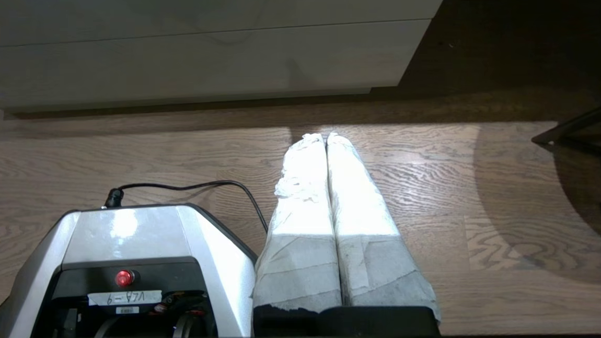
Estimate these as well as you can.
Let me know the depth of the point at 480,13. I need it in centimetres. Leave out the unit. 90.6
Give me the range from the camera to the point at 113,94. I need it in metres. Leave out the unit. 0.794
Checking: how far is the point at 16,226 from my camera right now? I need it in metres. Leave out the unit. 0.865
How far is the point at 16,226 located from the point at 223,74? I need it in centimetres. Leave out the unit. 69.4
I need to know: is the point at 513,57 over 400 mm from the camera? yep
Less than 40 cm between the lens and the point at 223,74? nope
